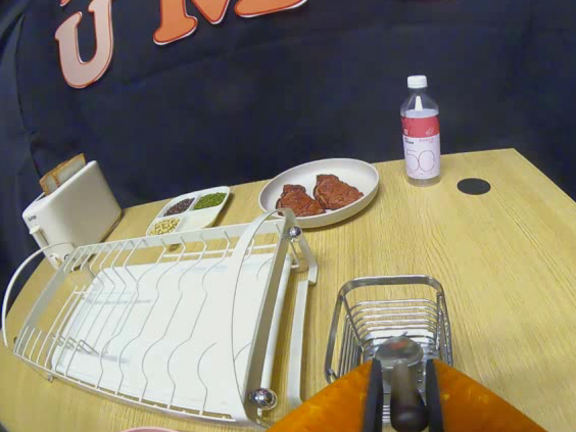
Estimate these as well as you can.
From where the picture was taken, the white dish rack seen at (166, 324) is about 13.7 inches away.
The wooden table seen at (555, 288) and the white dish rack seen at (166, 324) sit about 16.3 inches from each other.
Looking through the camera, the wooden table seen at (555, 288) is about 9.3 inches away.
The surface at (284, 0) lies at roughly 19.8 inches from the camera.
From the viewpoint of this photo, the surface at (573, 76) is 16.6 inches away.
In camera coordinates, the surface at (362, 1) has a depth of 18.7 inches.
Between the surface at (443, 284) and the surface at (210, 213), the nearer to the camera turns out to be the surface at (443, 284).
The surface at (210, 213) and the surface at (499, 143) are 22.3 inches apart.
